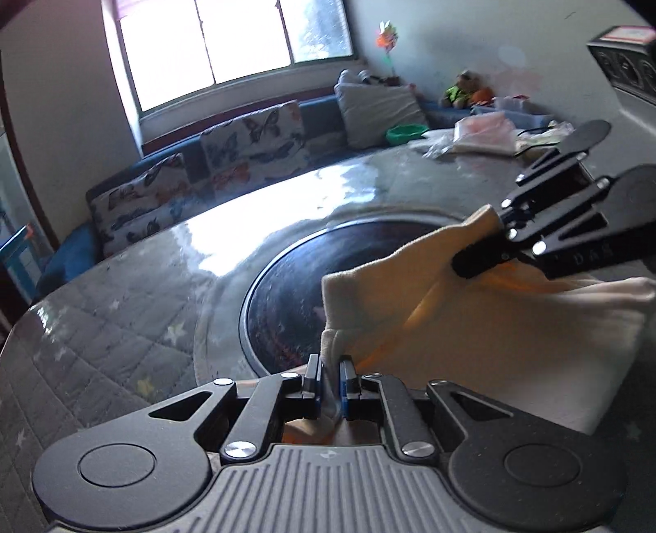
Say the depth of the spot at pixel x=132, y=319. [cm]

27.5cm

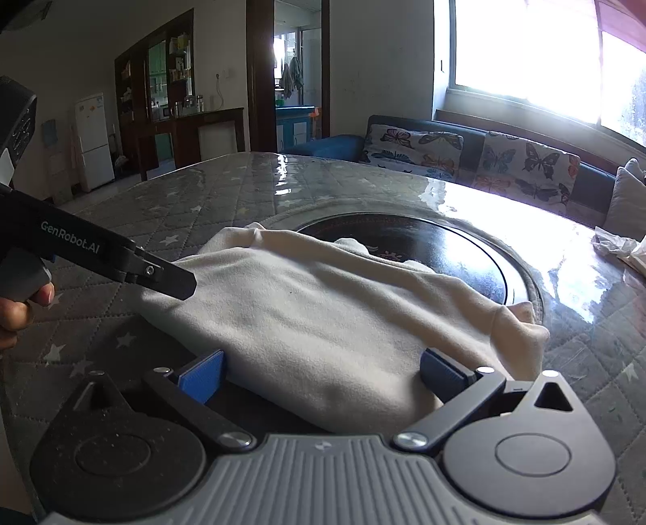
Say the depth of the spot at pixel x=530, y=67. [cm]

155.1cm

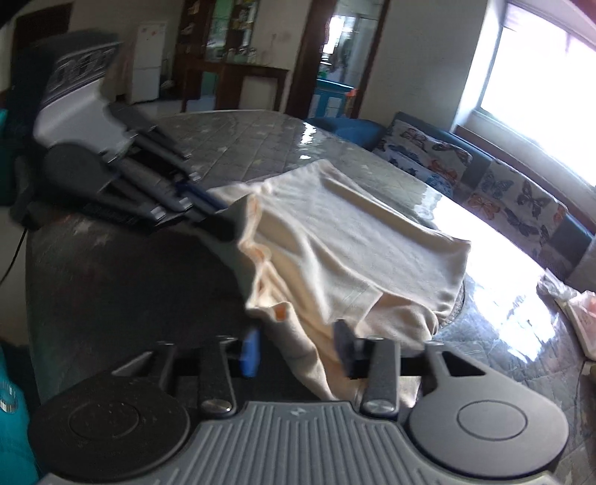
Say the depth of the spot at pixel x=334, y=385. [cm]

15.3cm

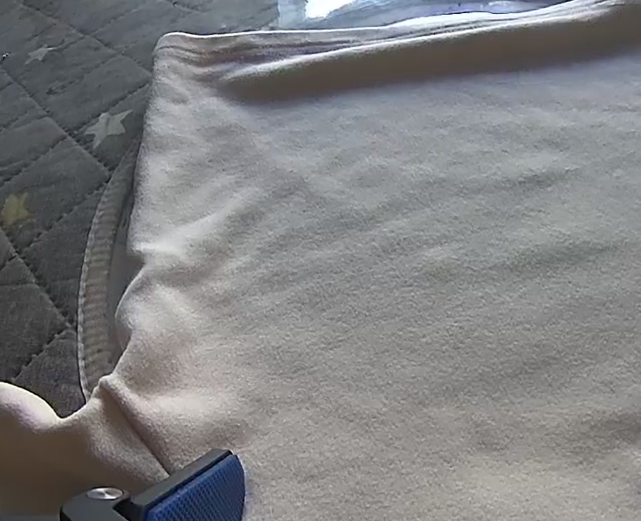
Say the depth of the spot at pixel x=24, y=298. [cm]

23.1cm

